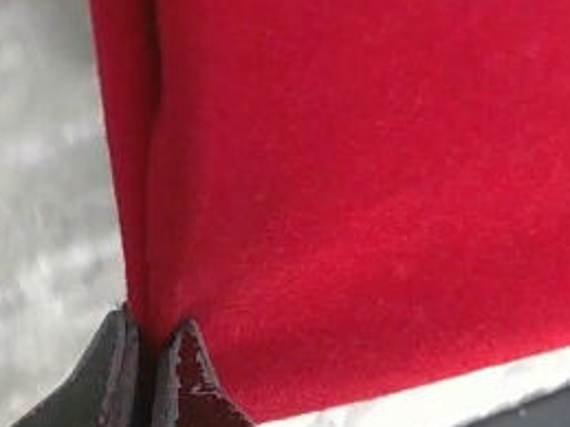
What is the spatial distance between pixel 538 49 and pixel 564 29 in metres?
0.010

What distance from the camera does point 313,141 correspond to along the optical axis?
214mm

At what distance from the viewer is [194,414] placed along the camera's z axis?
0.097 meters

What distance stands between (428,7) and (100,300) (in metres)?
0.127

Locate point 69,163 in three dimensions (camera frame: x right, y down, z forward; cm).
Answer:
(-5.8, -1.3, 22.6)

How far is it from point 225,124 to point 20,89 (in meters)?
0.051

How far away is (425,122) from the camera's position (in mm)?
231

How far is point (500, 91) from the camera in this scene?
0.244m

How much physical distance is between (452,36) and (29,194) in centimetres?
12.1

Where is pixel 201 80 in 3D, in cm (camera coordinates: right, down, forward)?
(-2.0, -3.1, 19.8)

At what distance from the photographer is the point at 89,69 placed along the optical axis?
21.2 centimetres

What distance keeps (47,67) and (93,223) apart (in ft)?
0.172

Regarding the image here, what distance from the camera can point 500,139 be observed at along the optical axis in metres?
0.240

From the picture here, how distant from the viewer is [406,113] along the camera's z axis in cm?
22.9

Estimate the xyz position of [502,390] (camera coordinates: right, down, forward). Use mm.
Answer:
(103, 84, 420)

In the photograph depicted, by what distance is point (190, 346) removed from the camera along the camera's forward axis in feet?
0.409

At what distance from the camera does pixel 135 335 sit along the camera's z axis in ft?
0.421
